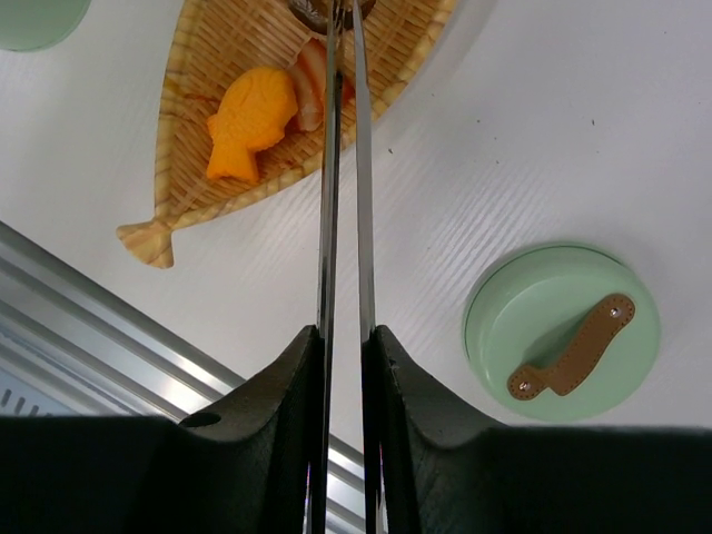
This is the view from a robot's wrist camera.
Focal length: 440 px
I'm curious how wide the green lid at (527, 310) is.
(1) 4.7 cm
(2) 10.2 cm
(2)
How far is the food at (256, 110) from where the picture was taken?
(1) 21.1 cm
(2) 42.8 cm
(1)
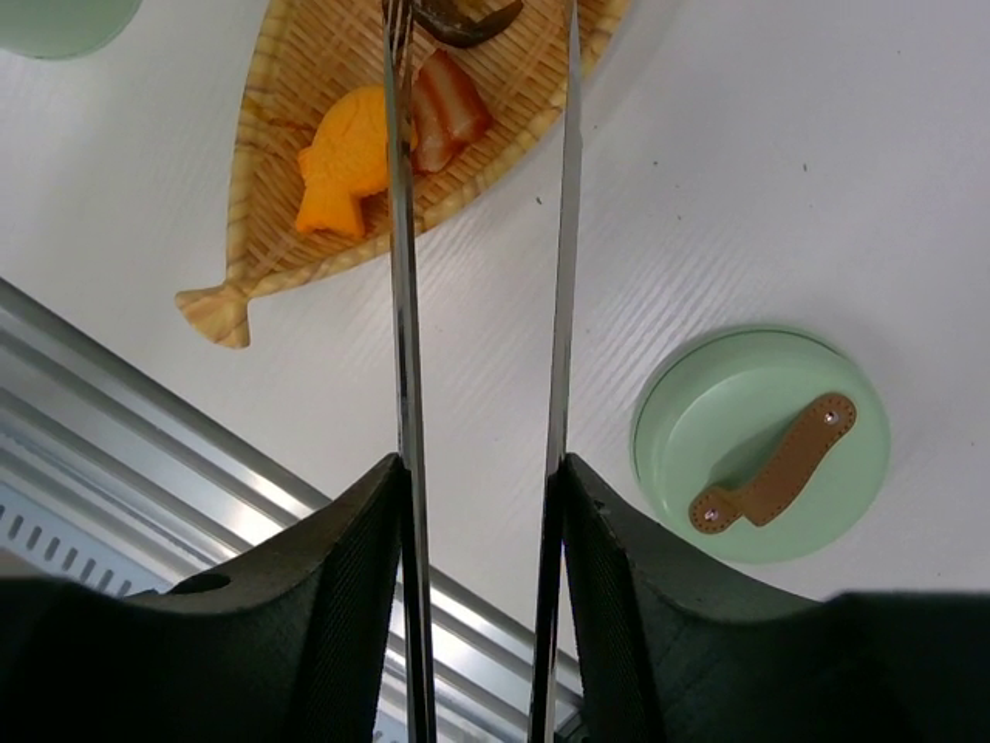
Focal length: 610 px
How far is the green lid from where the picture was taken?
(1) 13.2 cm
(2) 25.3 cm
(2)
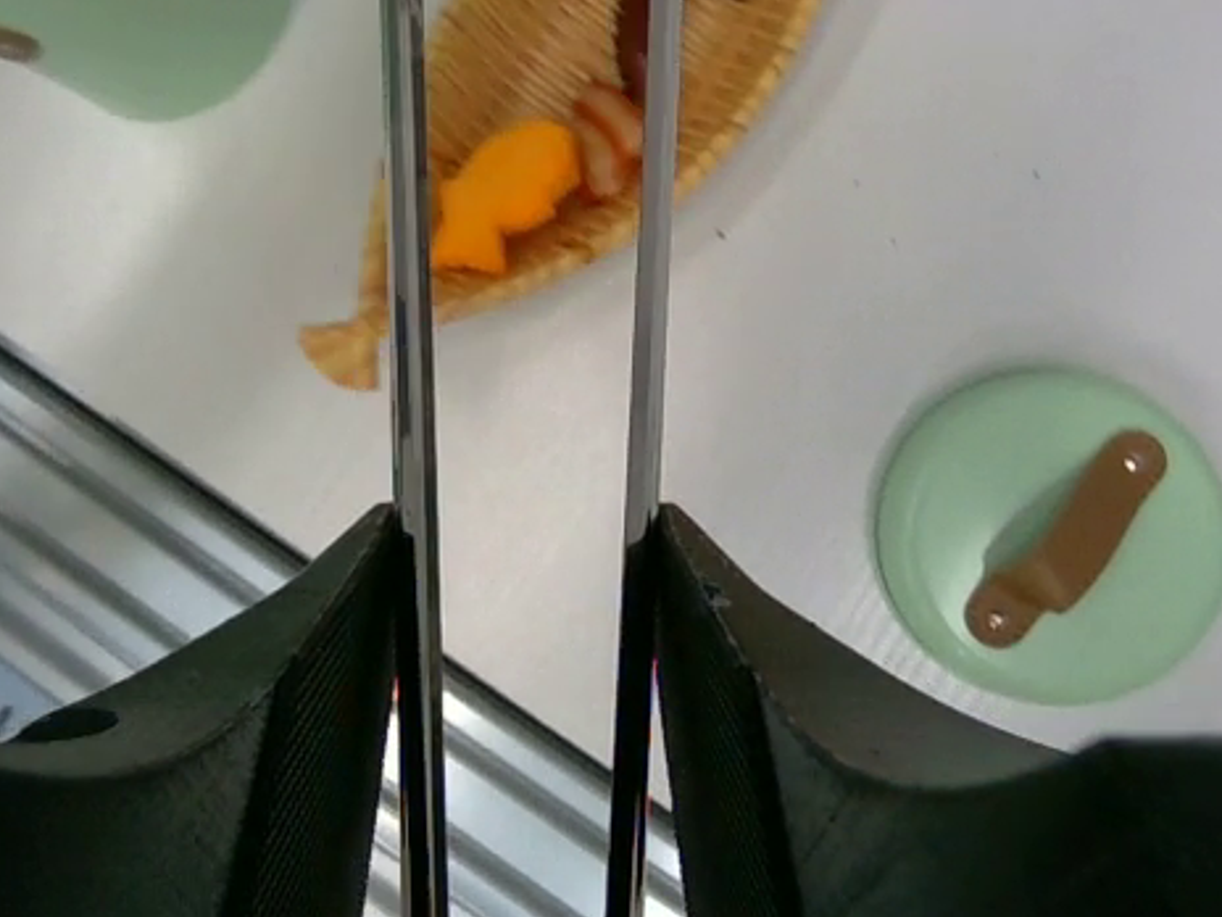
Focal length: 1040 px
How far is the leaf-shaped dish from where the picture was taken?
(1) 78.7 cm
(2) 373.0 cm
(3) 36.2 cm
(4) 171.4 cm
(3)
